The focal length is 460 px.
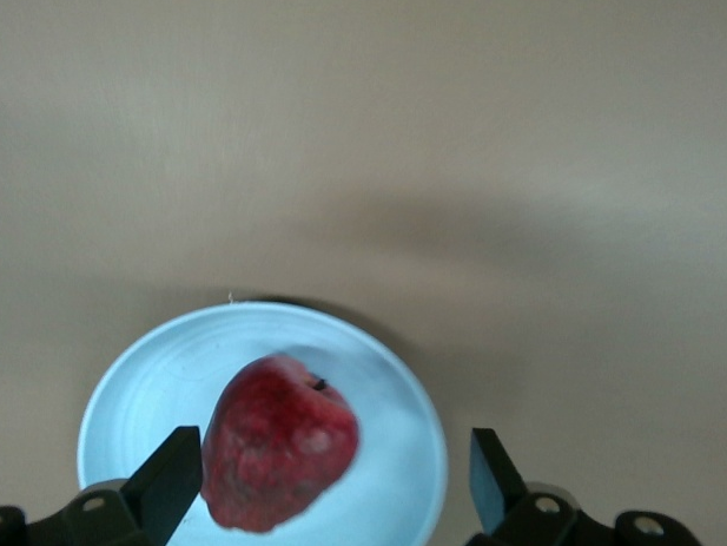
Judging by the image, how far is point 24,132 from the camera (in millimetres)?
238

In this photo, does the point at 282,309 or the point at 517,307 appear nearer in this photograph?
the point at 282,309

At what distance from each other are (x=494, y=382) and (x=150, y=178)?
230 mm

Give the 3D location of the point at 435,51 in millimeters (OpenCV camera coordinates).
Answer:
(38, -116, 240)

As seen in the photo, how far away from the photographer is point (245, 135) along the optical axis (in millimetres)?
244

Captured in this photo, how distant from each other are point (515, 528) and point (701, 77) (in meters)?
0.271

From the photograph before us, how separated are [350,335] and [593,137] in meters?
0.173

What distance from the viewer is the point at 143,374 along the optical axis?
0.824ft

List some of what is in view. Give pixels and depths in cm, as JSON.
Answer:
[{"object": "apple", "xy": [278, 443], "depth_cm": 20.6}, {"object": "pale blue plate", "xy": [372, 383], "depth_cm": 26.0}]

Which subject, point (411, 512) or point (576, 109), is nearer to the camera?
point (576, 109)

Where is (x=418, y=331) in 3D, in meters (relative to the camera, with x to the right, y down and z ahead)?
(0.033, 0.035, 0.270)

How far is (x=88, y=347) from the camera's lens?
262 millimetres

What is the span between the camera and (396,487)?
0.274m

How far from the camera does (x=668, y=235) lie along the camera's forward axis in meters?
0.266

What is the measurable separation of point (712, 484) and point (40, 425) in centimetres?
43.2

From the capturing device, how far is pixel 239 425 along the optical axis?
210 millimetres

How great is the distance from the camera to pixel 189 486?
0.139 m

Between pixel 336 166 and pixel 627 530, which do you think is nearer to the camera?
pixel 627 530
